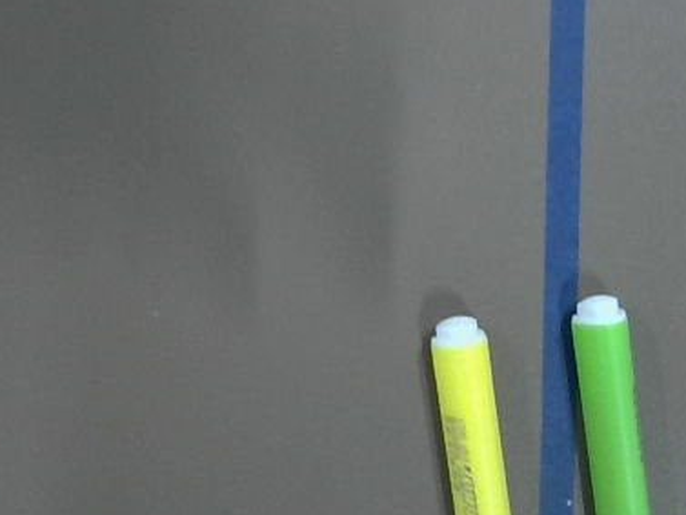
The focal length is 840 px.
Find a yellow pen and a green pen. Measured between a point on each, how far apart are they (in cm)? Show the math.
Yellow pen: pixel (470, 430), depth: about 25.5 cm
Green pen: pixel (601, 328), depth: about 25.9 cm
Difference in the image plane: about 5.0 cm
Depth difference = 25.9 - 25.5 = 0.4 cm
Distance = sqrt(difference in the image plane^2 + depth difference^2) = sqrt(5.0^2 + 0.4^2) = 5.0 cm
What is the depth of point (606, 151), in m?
0.272
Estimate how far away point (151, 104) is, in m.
0.256
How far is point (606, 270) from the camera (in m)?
0.272
